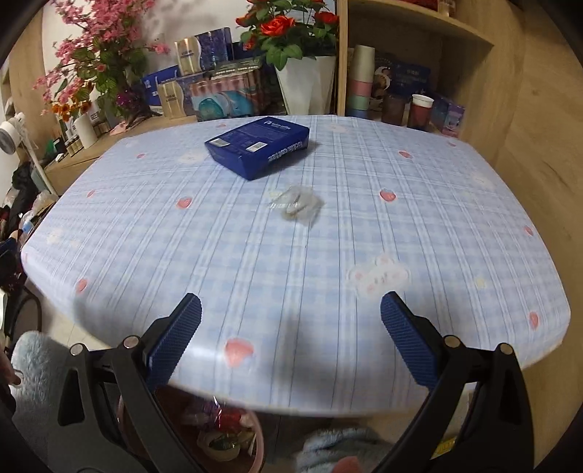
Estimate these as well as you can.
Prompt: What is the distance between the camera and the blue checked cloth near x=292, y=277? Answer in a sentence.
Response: I'd say 22.0 cm.

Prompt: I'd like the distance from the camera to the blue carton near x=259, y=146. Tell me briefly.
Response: 32.9 cm.

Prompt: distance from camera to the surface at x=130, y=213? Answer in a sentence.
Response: Its depth is about 30.0 cm.

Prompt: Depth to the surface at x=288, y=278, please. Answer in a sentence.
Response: Its depth is about 21.9 cm.

